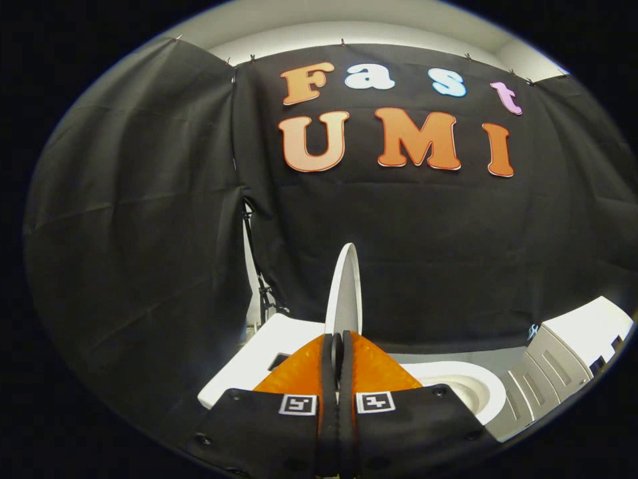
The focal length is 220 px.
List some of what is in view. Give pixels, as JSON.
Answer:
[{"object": "open bowl", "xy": [467, 389]}, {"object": "toilet lid", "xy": [345, 289]}]

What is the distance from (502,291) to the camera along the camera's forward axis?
833 millimetres

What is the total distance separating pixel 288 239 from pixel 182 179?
2.035 ft

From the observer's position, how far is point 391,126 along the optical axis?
0.796m

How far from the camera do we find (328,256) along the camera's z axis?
104.5 cm

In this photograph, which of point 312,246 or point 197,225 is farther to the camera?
point 312,246

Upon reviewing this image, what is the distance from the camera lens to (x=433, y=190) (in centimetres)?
82.3

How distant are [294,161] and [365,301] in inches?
34.14

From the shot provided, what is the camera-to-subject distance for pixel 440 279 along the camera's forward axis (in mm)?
917

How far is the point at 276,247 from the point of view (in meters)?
1.150

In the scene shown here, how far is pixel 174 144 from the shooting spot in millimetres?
593

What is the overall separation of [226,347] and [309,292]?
1.891 ft

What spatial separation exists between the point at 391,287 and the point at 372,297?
0.386 feet

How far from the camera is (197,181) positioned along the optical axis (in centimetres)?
74.2

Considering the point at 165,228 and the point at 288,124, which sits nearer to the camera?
the point at 165,228

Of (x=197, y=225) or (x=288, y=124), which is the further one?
(x=288, y=124)

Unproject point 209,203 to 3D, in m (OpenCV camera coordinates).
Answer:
(-0.462, -0.173, 0.821)

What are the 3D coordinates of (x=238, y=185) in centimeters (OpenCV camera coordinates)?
(-39.7, -30.4, 98.6)
